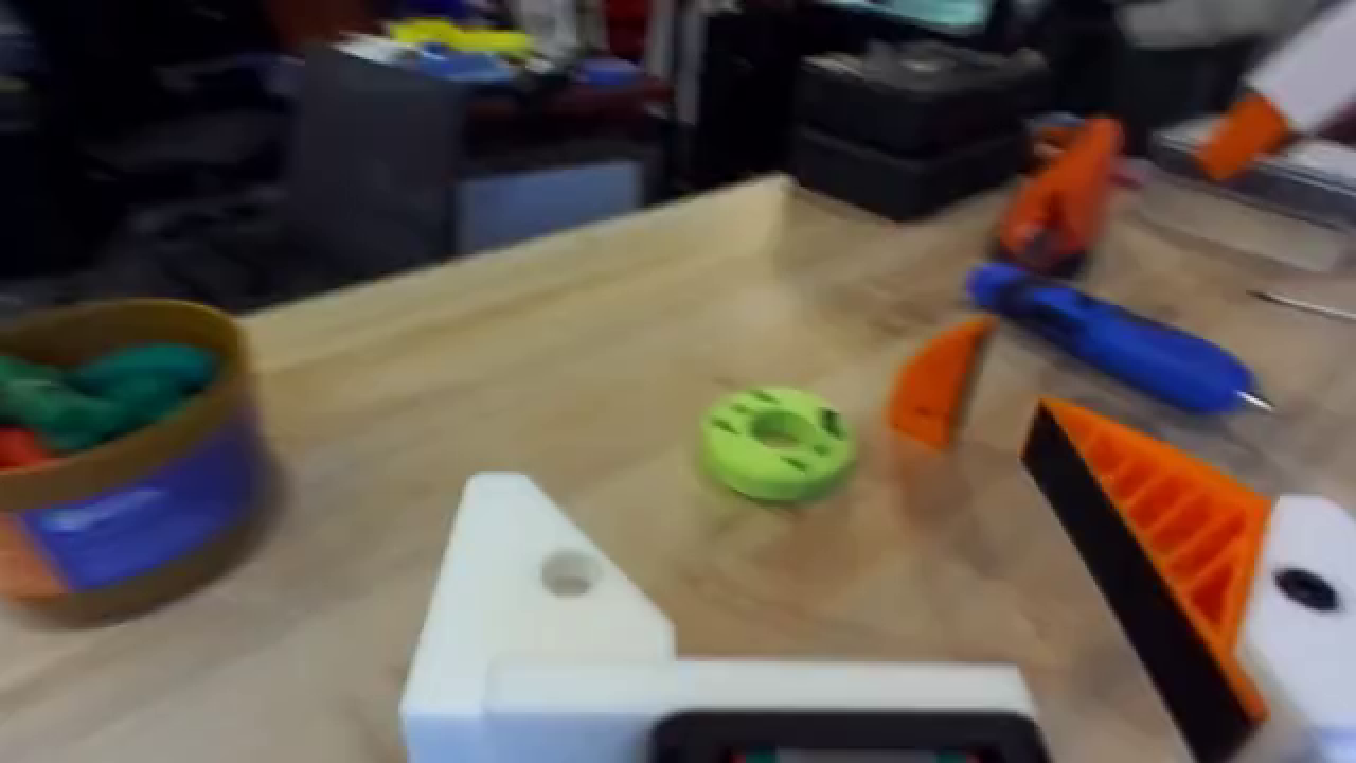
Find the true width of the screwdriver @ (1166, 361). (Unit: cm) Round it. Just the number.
4

